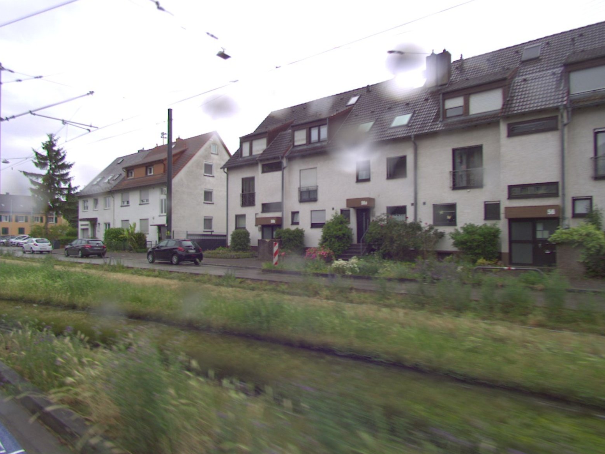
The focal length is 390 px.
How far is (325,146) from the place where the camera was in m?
25.0

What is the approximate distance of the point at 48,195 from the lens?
2036 inches

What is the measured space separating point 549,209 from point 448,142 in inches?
231

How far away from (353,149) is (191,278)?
13.8m

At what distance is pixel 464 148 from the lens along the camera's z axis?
19793 millimetres

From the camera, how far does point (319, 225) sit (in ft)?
83.0

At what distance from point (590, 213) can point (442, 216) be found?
7.46m

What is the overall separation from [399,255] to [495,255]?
14.3 ft

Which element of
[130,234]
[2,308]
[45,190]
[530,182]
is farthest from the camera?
[45,190]

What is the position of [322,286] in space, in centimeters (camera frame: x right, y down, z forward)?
(51, 152, 1018)

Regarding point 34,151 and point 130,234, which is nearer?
point 130,234

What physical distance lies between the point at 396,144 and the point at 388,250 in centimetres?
608

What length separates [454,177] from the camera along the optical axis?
20.0 meters

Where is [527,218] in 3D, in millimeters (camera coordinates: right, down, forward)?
(10038, -363, 17603)

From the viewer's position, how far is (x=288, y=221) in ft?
87.5

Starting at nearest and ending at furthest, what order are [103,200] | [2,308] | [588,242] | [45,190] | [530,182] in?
[2,308], [588,242], [530,182], [103,200], [45,190]

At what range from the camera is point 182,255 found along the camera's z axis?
70.5 feet

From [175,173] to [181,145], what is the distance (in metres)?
7.08

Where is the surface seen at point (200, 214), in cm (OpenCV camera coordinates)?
(-1008, -121, 3810)

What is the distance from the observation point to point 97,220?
44717mm

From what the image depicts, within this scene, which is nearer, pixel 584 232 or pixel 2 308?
pixel 2 308

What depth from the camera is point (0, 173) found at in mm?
12723

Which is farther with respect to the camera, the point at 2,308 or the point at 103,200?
the point at 103,200
